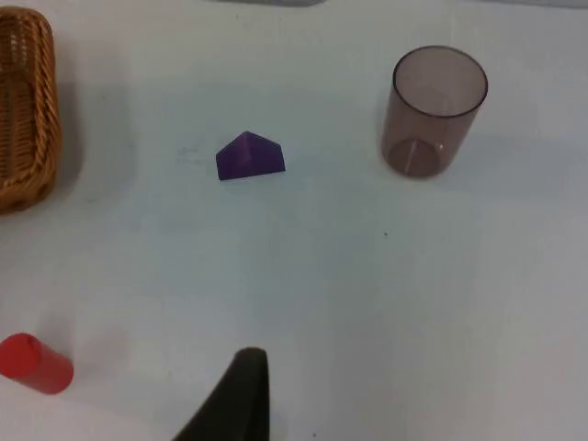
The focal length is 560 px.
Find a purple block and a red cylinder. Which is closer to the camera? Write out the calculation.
Purple block: at (249, 157), depth ≈ 46.6 cm
Red cylinder: at (34, 364), depth ≈ 35.8 cm
Depths: 35.8 < 46.6
Closer: red cylinder
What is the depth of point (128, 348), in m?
0.423
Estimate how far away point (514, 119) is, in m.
0.515
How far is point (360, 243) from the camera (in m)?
0.460
